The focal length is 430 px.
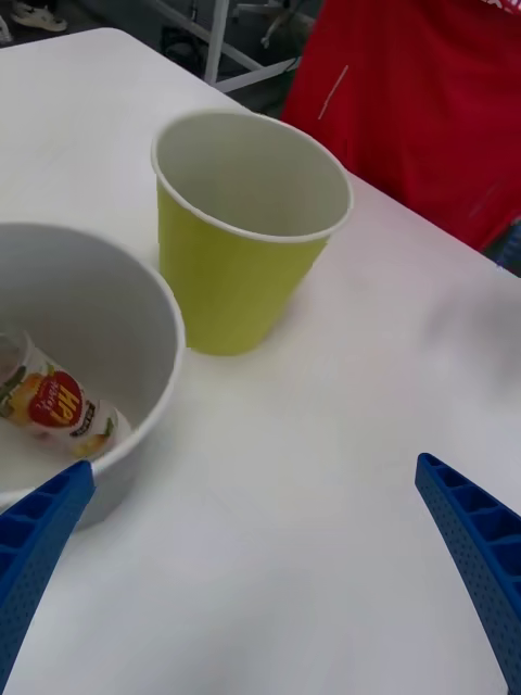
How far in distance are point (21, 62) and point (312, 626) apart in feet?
3.451

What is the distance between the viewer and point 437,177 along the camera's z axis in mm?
843

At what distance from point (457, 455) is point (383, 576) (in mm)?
199

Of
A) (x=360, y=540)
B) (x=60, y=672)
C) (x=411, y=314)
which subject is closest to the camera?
(x=60, y=672)

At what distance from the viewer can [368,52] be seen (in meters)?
0.793

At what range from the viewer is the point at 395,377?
61.4 centimetres

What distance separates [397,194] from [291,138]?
1.650 ft

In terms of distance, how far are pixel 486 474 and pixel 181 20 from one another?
2.939 metres

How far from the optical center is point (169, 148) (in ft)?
1.391

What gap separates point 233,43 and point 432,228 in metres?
2.487

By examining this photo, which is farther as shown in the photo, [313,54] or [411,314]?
[313,54]

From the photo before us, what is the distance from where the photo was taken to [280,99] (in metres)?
2.433

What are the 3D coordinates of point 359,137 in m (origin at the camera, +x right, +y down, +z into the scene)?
(0.212, -0.446, 0.890)

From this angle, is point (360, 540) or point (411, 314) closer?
point (360, 540)

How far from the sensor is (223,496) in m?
0.462

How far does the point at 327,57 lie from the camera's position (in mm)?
848

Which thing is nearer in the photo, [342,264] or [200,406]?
[200,406]

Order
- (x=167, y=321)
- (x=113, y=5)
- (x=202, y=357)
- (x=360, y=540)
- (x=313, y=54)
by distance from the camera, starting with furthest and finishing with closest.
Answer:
(x=113, y=5), (x=313, y=54), (x=202, y=357), (x=360, y=540), (x=167, y=321)

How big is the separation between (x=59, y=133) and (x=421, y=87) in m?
0.647

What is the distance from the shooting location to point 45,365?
0.337 m

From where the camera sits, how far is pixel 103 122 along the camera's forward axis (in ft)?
2.543

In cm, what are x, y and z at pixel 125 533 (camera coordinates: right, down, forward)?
(-13.2, 18.2, 41.9)

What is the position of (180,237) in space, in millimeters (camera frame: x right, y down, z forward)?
(-73, -106, 400)
